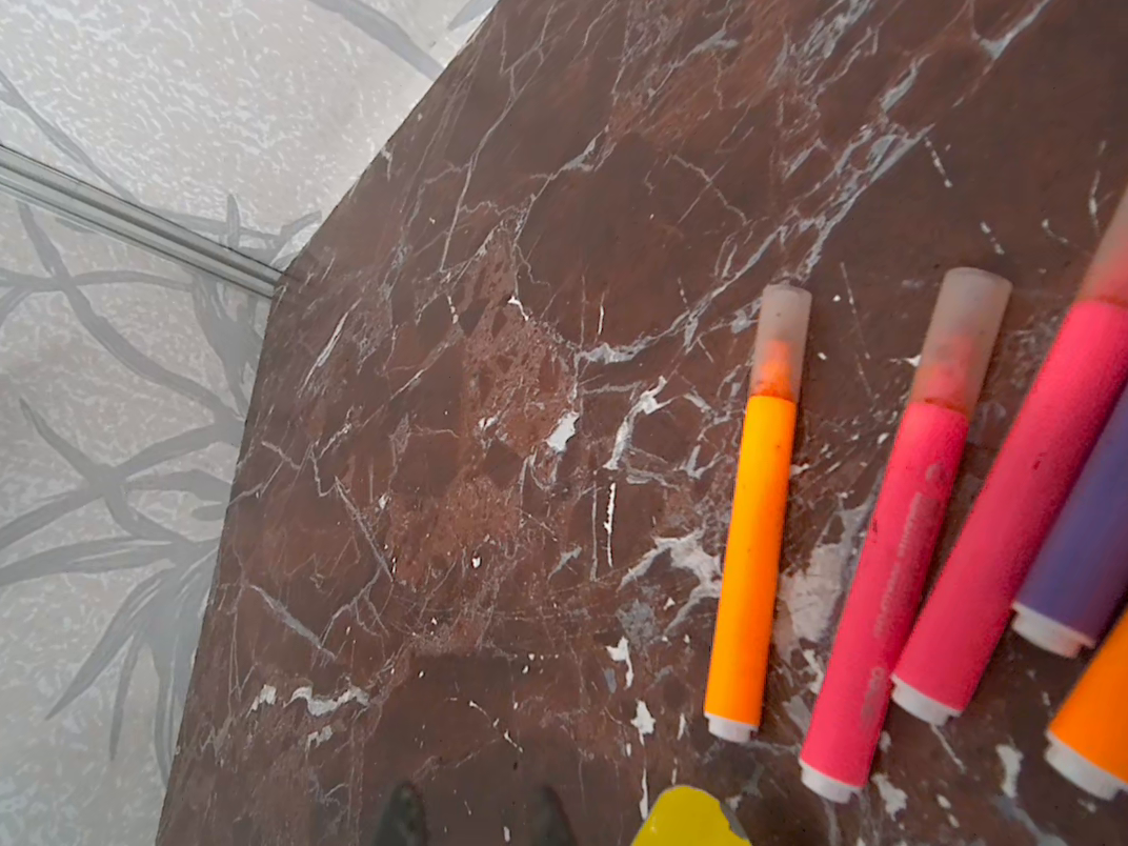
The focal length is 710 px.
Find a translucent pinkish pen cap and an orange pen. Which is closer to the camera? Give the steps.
Translucent pinkish pen cap: at (970, 303), depth ~ 18.5 cm
Orange pen: at (739, 658), depth ~ 21.1 cm
Comparison: 18.5 < 21.1
Closer to the camera: translucent pinkish pen cap
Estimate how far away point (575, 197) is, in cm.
38.0
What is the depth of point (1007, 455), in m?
0.168
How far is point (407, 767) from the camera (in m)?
0.355
